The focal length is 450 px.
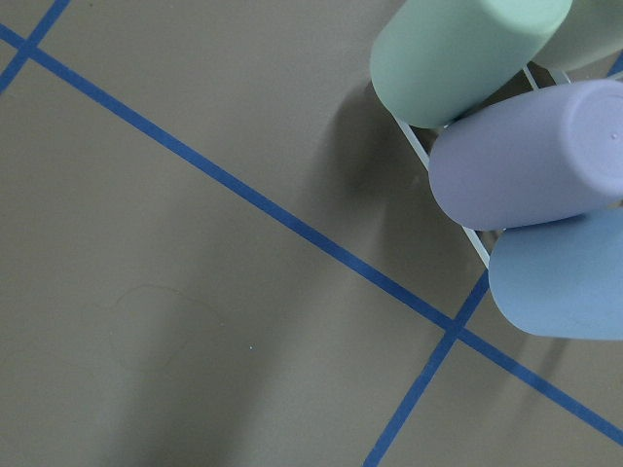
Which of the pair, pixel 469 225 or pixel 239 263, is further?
pixel 239 263

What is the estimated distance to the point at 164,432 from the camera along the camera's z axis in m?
0.341

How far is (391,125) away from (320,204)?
0.085 metres

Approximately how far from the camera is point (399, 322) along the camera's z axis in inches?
13.77

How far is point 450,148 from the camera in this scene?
10.76 inches

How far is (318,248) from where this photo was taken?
0.352 metres

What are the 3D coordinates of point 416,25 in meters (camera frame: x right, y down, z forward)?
(0.057, -0.112, 0.244)

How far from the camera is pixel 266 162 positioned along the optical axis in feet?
1.162

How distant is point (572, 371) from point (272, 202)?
0.270 meters

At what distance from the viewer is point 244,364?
34.5 cm

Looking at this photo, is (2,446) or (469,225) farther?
(2,446)

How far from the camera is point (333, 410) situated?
1.132ft

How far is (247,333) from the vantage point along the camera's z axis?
347 mm

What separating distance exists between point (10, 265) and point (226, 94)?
0.213 m

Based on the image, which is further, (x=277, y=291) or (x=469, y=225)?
(x=277, y=291)

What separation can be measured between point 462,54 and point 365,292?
0.186 m

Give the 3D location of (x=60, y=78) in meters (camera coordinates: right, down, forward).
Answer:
(-0.198, -0.122, 0.354)

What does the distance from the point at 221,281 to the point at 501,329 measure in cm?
22.2

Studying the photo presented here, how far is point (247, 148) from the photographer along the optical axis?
1.163 ft

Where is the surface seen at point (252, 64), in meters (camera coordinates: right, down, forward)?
(-0.047, -0.134, 0.358)

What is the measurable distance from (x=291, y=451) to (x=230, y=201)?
198 millimetres
